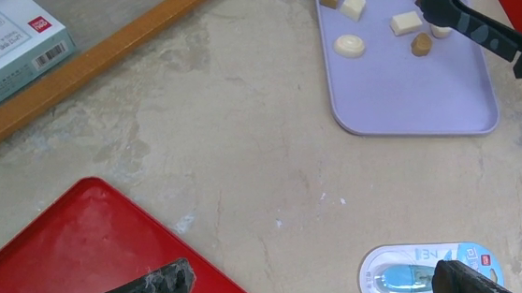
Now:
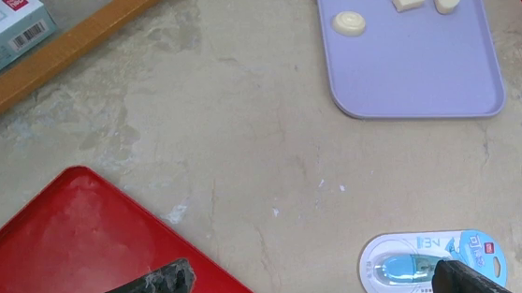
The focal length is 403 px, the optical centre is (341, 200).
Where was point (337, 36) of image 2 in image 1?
[338, 57]
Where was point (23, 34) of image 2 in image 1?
[45, 54]
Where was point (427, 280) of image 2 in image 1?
[426, 290]
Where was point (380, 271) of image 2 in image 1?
[379, 281]
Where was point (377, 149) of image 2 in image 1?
[376, 164]
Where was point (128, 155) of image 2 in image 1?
[139, 168]
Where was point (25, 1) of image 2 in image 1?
[49, 24]
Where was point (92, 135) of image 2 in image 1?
[105, 148]
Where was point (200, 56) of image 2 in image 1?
[209, 76]
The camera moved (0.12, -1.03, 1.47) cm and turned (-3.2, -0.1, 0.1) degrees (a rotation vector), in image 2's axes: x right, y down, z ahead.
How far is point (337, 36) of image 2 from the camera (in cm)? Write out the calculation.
Same point in image 1: (338, 57)
Lens distortion: small
Corrected for the turn = (338, 57) rotated by (3.2, 0.1, -0.1) degrees = (338, 31)
Parallax in y = 31 − 36 = -5 px, too small to triangulate
Depth by eye ≈ 44.3 cm
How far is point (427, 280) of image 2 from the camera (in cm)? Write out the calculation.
Same point in image 1: (426, 290)
Lens distortion: small
Corrected for the turn = (426, 290) rotated by (3.2, 0.1, -0.1) degrees = (426, 267)
Parallax in y = 267 − 280 = -13 px
Pixels from centre = 267 − 200 = 67 px
Depth = (focal length × move down − pixels from centre × move ahead) ÷ parallax = (403 × (-1.03) − 67 × 1.47) ÷ (-13) = (-415.09 − 98.49) ÷ (-13) = -513.58 ÷ (-13) = 39.5 cm
